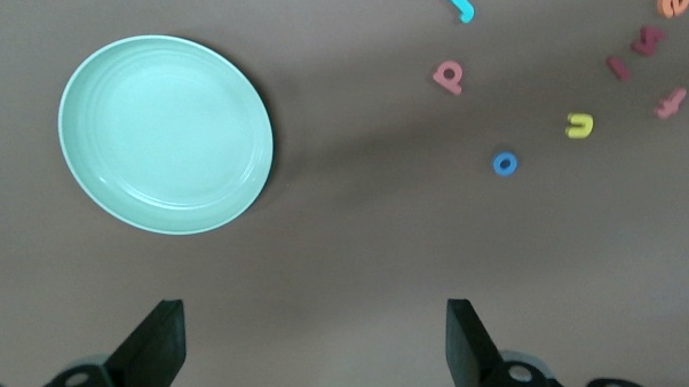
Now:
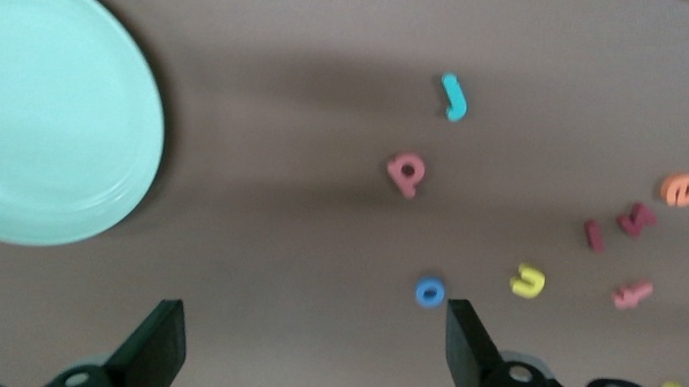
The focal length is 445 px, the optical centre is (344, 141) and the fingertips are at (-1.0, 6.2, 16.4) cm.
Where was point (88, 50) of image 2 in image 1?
[196, 79]
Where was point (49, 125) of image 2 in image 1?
[187, 144]
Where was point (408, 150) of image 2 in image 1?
[443, 59]
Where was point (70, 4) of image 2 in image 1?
[175, 51]
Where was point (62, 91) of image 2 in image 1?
[188, 116]
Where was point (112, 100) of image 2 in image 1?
[224, 109]
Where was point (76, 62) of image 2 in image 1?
[190, 91]
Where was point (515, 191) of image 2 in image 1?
[539, 57]
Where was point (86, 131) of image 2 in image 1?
[213, 139]
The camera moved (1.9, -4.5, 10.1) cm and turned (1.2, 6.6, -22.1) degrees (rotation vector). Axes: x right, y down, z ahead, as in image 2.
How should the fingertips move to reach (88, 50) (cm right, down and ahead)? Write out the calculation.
Match in image 1: (196, 79)
Lens distortion: small
With the camera's turn undone = (196, 79) rotated by (-1.2, -6.6, 22.1) degrees = (173, 23)
Parallax in x = 173 - 88 = 85 px
Pixels from centre = 173 - 344 = -171 px
Depth = (focal length * move right - pixels from centre * move ahead) / parallax = (445 * 1.9 - (-171) * 10.1) / 85 = (845.5 - (-1727.1)) / 85 = 2572.6 / 85 = 30.3 cm
Right of the camera ~ -17.6 cm
Down from the camera ~ -6.2 cm
Offset = (right, down, depth) - fingertips = (-17.6, -6.2, 30.3) - (-1.0, 6.2, 16.4) = (-16.6, -12.4, 13.9) cm
Between the fingers? no
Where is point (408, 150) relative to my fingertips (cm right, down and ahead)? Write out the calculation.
Match in image 1: (443, 59)
Lens distortion: small
With the camera's turn undone = (443, 59) rotated by (-1.2, -6.6, 22.1) degrees = (412, 103)
Parallax in y = 103 - 150 = -47 px
Pixels from centre = 103 - 141 = -38 px
Depth = (focal length * move down - pixels from centre * move ahead) / parallax = (445 * (-4.5) - (-38) * 10.1) / (-47) = (-2002.5 - (-383.8)) / (-47) = -1618.7 / (-47) = 34.4 cm
Right of the camera = (x - centre x) * depth / focal length = (408 - 344) * 34.4 / 445 = 4.9 cm
Down from the camera = (y - centre y) * depth / focal length = (150 - 141) * 34.4 / 445 = 0.7 cm
Offset = (right, down, depth) - fingertips = (4.9, 0.7, 34.4) - (-1.0, 6.2, 16.4) = (5.9, -5.5, 18.0) cm
Between the fingers? no
